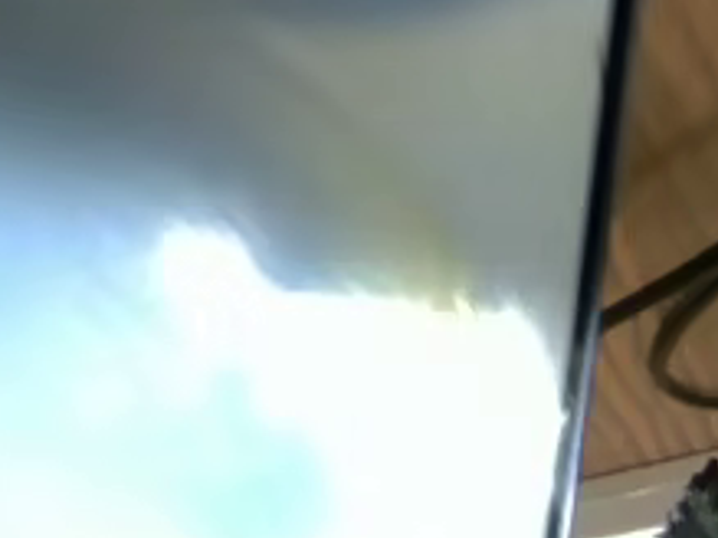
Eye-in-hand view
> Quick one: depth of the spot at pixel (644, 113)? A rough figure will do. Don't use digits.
Twenty-two centimetres.
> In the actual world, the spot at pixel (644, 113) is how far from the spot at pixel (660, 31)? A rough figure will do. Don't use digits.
Three centimetres.
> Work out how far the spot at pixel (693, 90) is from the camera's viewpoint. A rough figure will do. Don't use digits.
Twenty-two centimetres.
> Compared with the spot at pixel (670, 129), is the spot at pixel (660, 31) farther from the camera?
No.
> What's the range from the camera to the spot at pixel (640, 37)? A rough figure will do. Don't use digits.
Twenty centimetres.
